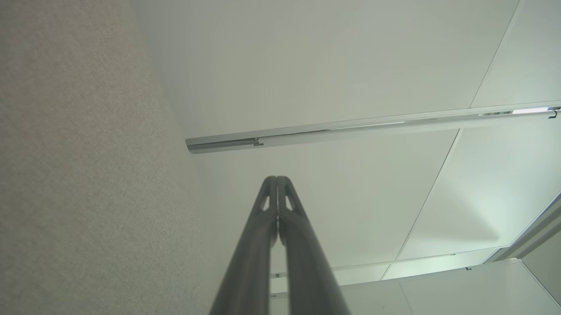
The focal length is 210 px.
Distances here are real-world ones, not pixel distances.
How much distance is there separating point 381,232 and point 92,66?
1.240 meters

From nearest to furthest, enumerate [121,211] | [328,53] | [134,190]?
1. [121,211]
2. [134,190]
3. [328,53]

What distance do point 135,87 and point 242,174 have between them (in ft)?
1.940

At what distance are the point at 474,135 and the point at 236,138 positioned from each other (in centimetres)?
86.3

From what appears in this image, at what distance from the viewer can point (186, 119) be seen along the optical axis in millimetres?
668

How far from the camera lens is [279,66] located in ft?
1.975

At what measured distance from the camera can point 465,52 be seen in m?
0.611

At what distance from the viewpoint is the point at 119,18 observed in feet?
0.818

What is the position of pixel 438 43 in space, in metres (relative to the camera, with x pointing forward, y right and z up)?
(0.591, 0.449, 0.347)

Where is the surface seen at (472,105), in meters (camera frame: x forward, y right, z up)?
(0.708, 0.654, 0.207)

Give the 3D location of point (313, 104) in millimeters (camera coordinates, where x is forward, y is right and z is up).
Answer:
(687, 106, 198)

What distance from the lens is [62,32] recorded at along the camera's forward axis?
0.165m

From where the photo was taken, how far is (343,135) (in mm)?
764

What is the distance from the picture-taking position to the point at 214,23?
1.702ft

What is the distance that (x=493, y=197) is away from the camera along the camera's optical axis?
0.997 meters

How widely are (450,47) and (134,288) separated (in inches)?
34.58

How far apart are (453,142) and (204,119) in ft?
2.968

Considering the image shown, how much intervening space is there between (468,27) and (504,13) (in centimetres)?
10.2

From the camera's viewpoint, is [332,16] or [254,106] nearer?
[332,16]

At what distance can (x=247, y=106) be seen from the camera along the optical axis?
2.192 ft

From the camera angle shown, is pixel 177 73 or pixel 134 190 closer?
pixel 134 190

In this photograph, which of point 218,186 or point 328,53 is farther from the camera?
point 218,186

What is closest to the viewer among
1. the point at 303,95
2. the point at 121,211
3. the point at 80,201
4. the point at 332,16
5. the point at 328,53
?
the point at 80,201
